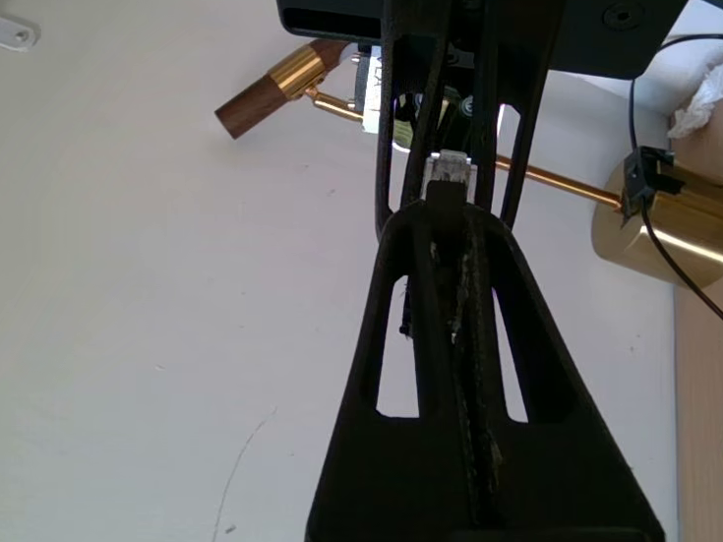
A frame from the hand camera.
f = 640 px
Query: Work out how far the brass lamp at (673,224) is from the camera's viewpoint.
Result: 592 mm
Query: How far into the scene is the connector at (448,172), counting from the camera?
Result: 135 mm
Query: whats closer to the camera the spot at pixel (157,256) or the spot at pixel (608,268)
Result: the spot at pixel (157,256)
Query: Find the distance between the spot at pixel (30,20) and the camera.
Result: 673 mm
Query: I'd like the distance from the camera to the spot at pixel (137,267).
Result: 579 mm
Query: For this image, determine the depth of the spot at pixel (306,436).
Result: 540 mm
